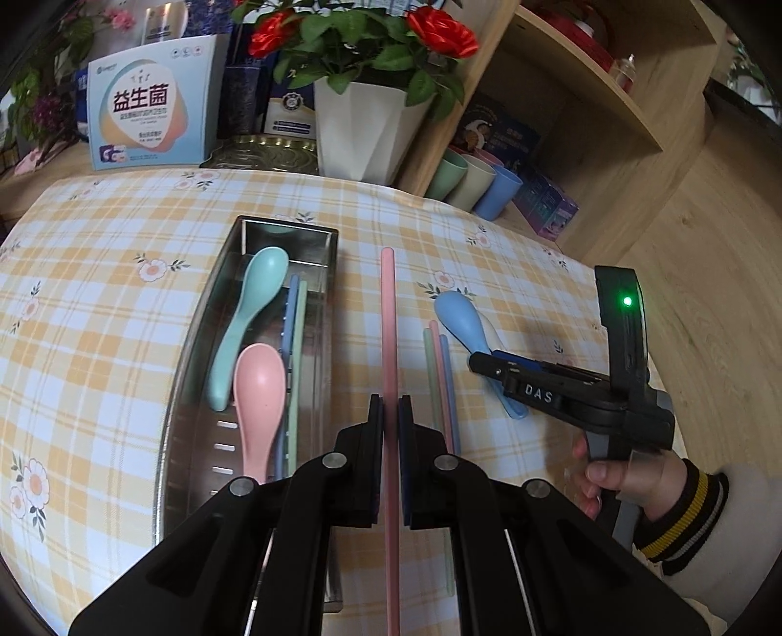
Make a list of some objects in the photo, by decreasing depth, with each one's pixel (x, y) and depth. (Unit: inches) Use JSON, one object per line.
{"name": "blue cup", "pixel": [506, 184], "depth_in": 19.0}
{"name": "metal tray", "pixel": [263, 152], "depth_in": 18.1}
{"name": "beige cup", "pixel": [480, 175], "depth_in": 17.6}
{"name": "green cup", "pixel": [452, 167], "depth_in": 15.9}
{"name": "white flower pot", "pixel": [364, 133], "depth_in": 13.3}
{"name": "blue spoon", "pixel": [457, 313], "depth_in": 11.1}
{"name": "green chopstick", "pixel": [300, 312], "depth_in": 9.4}
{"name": "teal spoon", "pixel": [265, 274], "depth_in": 9.3}
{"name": "blue chopstick", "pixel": [285, 350], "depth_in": 8.5}
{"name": "pink spoon", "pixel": [259, 386], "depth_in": 7.2}
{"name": "metal tray", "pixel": [201, 449], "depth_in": 6.0}

